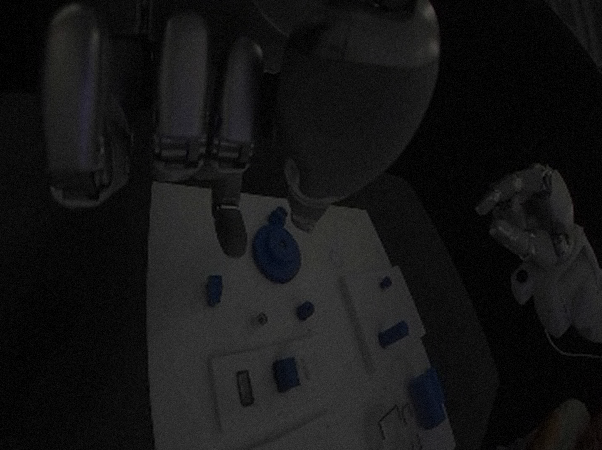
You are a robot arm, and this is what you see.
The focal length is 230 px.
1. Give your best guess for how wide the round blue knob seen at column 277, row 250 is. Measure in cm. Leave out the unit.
5.2
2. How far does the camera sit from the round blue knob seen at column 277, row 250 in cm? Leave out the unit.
24.9
